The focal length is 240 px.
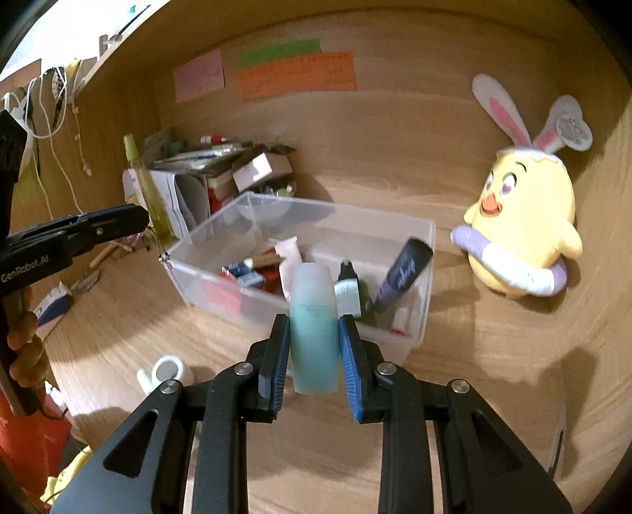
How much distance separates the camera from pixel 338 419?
167 millimetres

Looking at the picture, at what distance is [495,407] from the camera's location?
142 mm

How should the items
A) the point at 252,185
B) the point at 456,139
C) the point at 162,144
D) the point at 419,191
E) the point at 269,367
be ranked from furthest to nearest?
the point at 162,144, the point at 252,185, the point at 419,191, the point at 456,139, the point at 269,367

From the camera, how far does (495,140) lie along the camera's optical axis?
239 mm

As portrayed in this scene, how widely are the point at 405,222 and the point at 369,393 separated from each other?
0.23 meters

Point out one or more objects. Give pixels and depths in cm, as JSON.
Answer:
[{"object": "frosted cap", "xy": [312, 284], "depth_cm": 13.0}]

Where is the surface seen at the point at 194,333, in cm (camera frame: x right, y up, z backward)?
(-13.3, -8.1, -24.6)

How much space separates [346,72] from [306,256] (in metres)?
0.28

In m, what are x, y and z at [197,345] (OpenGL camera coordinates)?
(-0.123, -0.090, -0.232)

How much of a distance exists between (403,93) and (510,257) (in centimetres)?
25.4

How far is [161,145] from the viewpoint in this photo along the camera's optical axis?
0.41 meters

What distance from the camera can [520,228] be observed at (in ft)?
0.57

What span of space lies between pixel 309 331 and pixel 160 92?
2.047 ft

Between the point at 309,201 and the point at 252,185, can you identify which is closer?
the point at 309,201

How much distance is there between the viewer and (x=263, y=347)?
9.6 cm

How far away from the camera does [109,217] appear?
11.4cm

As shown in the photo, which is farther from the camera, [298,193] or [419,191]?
[298,193]

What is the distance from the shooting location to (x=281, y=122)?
1.187 ft
